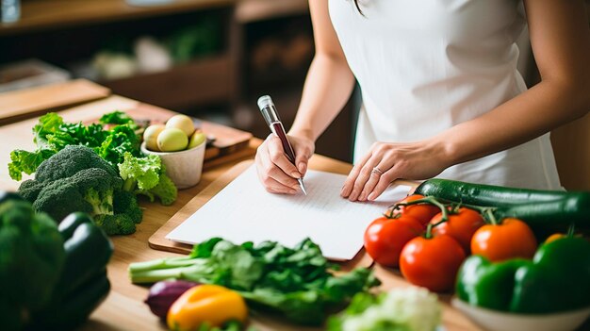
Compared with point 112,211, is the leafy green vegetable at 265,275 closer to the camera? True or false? True
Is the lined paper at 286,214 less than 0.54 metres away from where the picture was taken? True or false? False
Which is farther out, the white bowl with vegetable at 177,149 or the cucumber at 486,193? The white bowl with vegetable
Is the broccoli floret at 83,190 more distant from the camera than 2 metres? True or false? False
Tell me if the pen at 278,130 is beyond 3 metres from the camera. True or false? False
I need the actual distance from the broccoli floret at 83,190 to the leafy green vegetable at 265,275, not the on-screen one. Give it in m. Around 0.28 metres
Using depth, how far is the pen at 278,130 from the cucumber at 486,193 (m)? Around 0.31 metres
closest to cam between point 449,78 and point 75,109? Point 449,78
